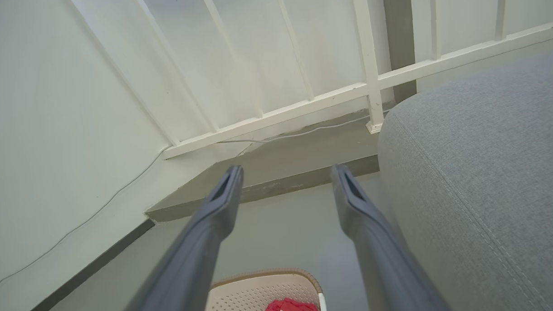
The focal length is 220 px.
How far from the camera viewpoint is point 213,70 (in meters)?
0.942

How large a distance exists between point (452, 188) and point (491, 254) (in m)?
0.080

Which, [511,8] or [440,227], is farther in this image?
[511,8]

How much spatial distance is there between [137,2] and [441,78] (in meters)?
1.095

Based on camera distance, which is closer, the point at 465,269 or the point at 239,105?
the point at 465,269

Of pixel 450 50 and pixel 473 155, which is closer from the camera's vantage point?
pixel 473 155

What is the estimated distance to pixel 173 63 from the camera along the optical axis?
0.720 metres

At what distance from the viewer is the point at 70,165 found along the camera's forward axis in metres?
0.760

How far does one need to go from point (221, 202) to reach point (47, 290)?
120.3 centimetres

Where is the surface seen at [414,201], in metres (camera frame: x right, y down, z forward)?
(0.199, 0.067, 0.314)

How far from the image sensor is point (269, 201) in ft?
2.711

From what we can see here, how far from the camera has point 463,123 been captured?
0.292 m

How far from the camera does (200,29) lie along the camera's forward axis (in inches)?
33.60

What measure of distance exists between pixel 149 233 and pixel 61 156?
43.7 cm

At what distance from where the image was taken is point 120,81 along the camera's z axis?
794 mm

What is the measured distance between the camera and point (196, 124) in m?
0.989

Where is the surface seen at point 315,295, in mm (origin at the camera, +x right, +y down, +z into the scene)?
(76, 273, 428)

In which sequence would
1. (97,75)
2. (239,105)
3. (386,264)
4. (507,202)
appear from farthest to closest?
(239,105) → (97,75) → (507,202) → (386,264)

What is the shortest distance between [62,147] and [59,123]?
82 mm

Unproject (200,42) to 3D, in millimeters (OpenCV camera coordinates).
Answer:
(-304, -453, 881)

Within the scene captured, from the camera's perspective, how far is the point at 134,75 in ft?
2.646

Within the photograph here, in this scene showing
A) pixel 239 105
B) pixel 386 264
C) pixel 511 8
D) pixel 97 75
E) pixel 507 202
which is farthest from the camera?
pixel 239 105

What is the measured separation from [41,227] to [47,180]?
0.172m
